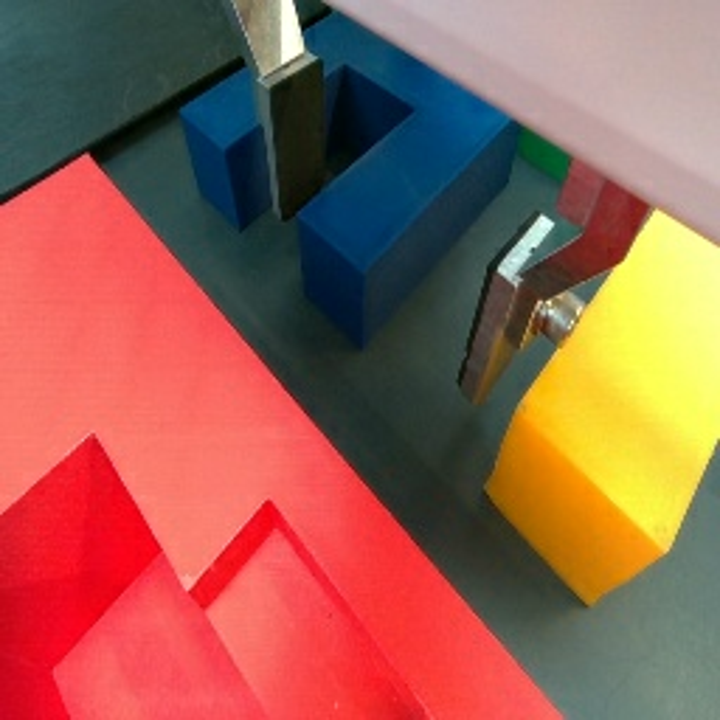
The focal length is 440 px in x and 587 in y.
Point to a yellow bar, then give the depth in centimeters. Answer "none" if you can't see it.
<603, 426>, 10.2 cm
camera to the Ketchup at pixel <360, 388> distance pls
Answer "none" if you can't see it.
none
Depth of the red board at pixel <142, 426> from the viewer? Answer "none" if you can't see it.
8.3 cm
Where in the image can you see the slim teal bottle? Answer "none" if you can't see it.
none
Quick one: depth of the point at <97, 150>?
21.3 cm
